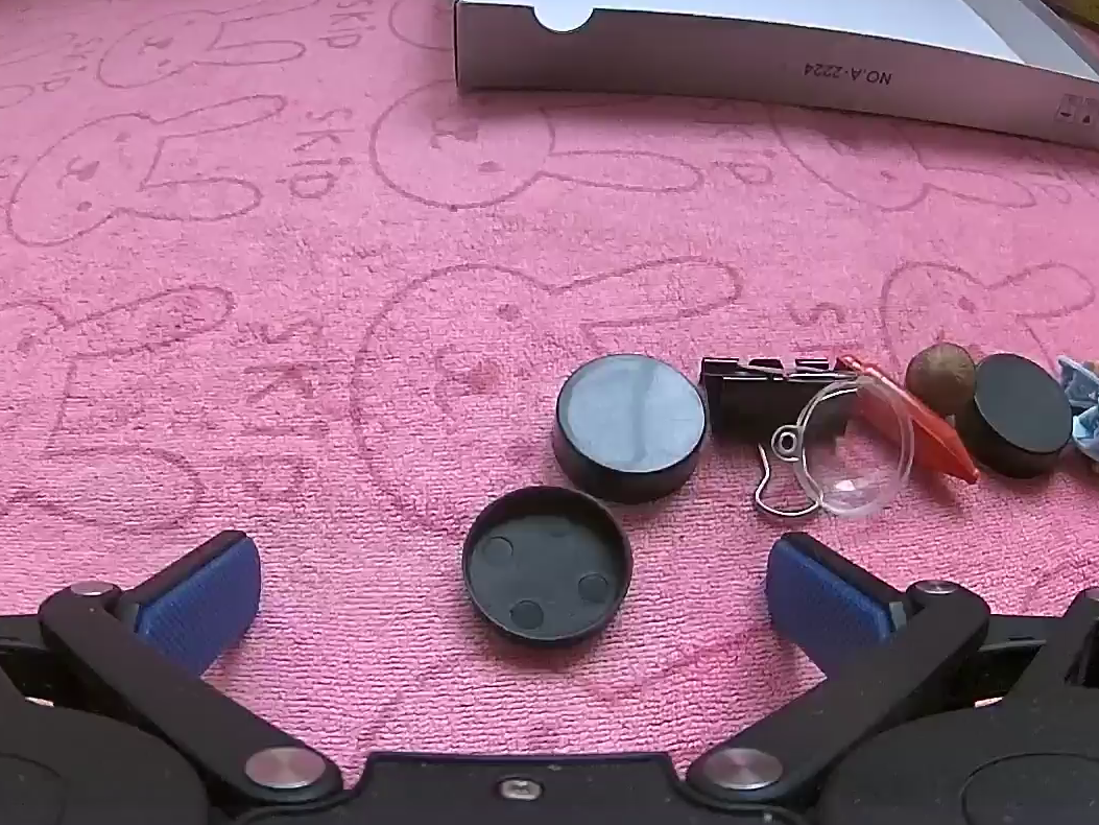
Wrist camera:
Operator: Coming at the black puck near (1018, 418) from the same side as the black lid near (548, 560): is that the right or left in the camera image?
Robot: left
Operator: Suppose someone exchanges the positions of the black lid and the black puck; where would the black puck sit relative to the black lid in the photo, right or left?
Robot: left
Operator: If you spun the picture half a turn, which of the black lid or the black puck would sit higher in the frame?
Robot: the black lid
